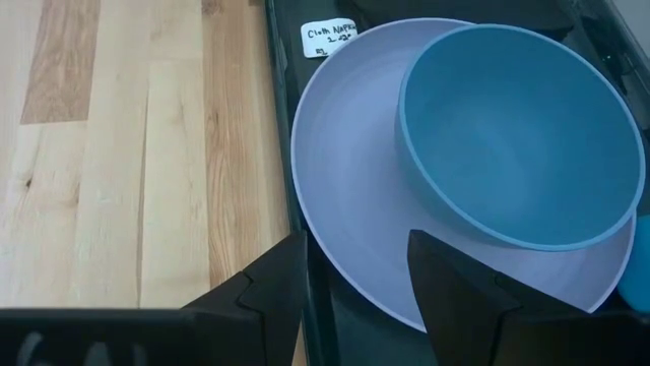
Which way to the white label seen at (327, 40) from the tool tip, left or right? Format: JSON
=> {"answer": "left"}
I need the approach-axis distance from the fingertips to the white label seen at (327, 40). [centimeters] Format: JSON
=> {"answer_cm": 23.1}
